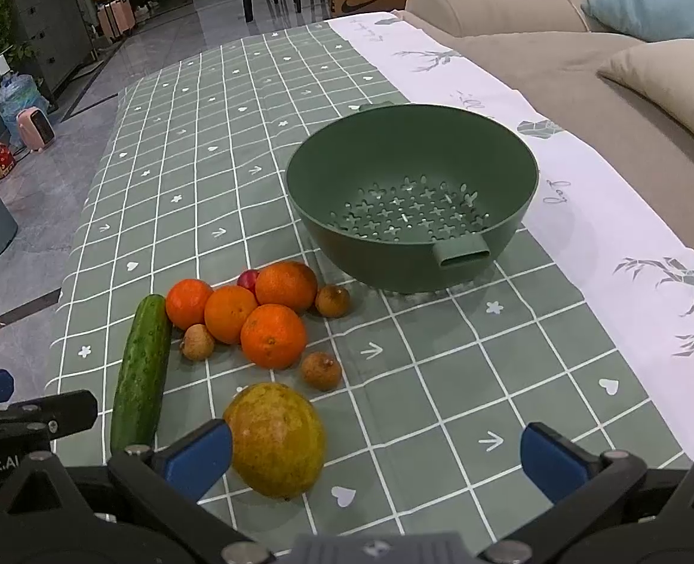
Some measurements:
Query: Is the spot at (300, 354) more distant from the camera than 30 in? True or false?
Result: false
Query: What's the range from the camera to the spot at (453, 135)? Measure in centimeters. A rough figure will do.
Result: I'd estimate 39 cm.
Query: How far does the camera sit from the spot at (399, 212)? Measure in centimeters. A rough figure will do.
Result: Around 41 cm.
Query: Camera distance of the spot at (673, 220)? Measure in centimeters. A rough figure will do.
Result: Maybe 37 cm.
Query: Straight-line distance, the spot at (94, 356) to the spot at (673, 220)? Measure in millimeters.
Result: Approximately 576 mm.
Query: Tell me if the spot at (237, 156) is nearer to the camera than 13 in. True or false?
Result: false
